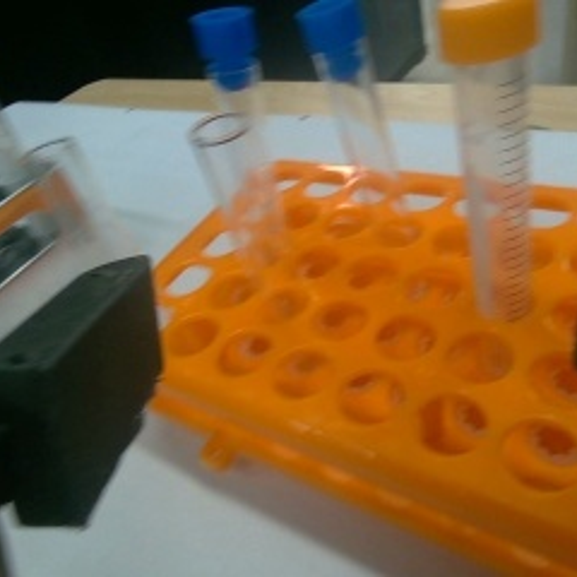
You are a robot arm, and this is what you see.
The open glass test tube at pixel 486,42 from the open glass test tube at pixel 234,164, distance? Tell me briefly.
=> Roughly 63 mm in a straight line.
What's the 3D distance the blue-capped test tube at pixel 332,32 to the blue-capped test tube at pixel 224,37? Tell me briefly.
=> I get 31 mm.
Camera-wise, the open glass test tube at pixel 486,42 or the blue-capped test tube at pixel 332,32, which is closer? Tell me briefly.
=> Looks like the open glass test tube.
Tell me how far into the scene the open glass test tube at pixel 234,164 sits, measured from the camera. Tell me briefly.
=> Depth: 129 mm.
